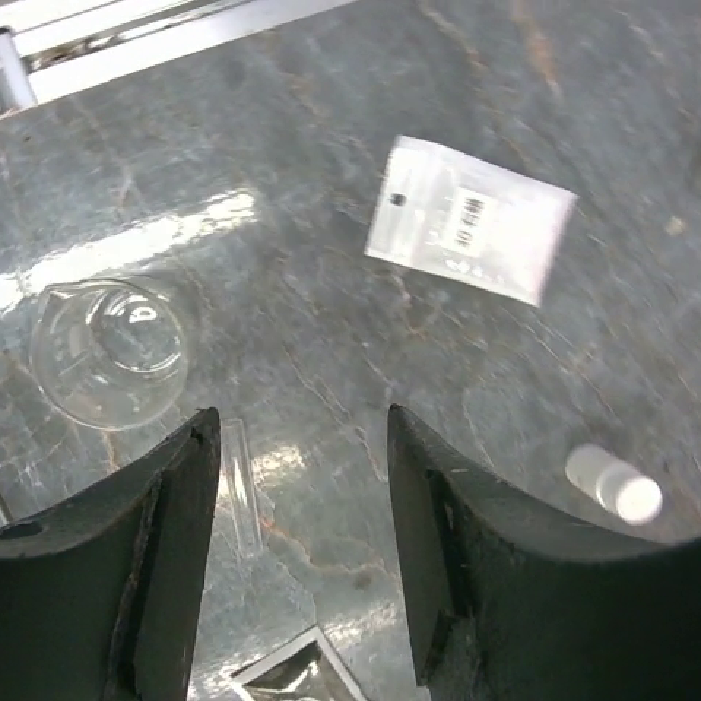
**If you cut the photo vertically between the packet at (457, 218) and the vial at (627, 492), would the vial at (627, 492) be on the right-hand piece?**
yes

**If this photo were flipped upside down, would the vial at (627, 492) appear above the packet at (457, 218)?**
yes

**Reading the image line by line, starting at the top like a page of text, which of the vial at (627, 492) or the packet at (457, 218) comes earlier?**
the packet

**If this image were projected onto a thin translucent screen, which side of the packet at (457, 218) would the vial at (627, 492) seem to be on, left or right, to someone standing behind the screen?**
left

